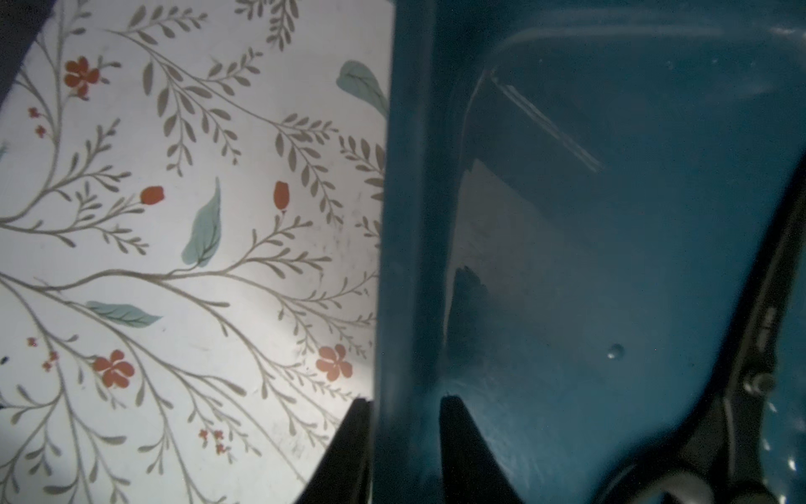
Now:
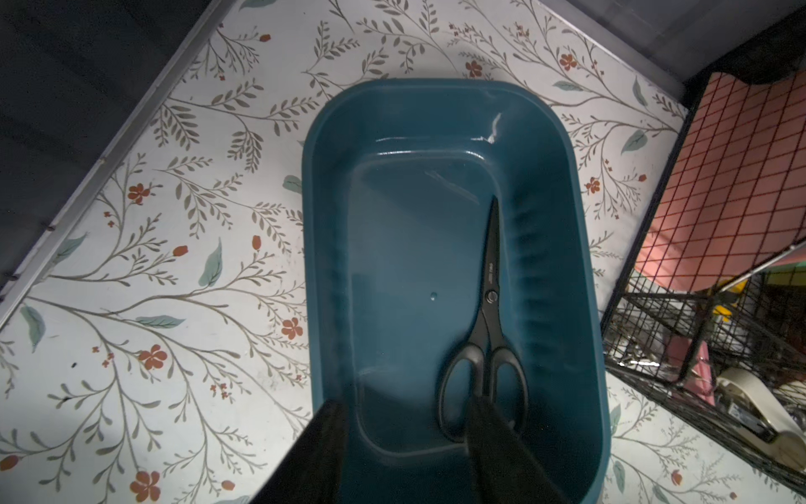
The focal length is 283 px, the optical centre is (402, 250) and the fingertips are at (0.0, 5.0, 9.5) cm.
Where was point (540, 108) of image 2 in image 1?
out of view
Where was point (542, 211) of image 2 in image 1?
out of view
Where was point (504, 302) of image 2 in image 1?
[778, 391]
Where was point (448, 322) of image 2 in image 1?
[634, 407]
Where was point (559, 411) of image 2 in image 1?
out of view
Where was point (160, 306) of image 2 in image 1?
[122, 289]
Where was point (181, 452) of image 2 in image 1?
out of view
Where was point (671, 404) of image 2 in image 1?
out of view
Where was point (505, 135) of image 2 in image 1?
out of view
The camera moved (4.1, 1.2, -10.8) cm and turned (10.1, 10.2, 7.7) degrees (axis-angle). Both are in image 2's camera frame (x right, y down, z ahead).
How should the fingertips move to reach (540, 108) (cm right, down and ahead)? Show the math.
Same point in image 1: out of view, so can't triangulate
Depth ~ 18.7 cm
Right of the camera ~ 9.2 cm
Down from the camera ~ -8.8 cm
From the fingertips = (right, down, depth) - fingertips = (9.2, -8.8, 18.7) - (0.0, 5.0, 9.5) = (9.2, -13.8, 9.2) cm
Between the fingers? no
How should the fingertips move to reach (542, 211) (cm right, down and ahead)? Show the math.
Same point in image 1: out of view, so can't triangulate
Depth ~ 20.6 cm
Right of the camera = (x - centre x) * depth / focal length = (542 - 402) * 20.6 / 283 = 10.2 cm
Down from the camera = (y - centre y) * depth / focal length = (211 - 250) * 20.6 / 283 = -2.8 cm
From the fingertips = (right, down, depth) - fingertips = (10.2, -2.8, 20.6) - (0.0, 5.0, 9.5) = (10.2, -7.8, 11.1) cm
Between the fingers? no
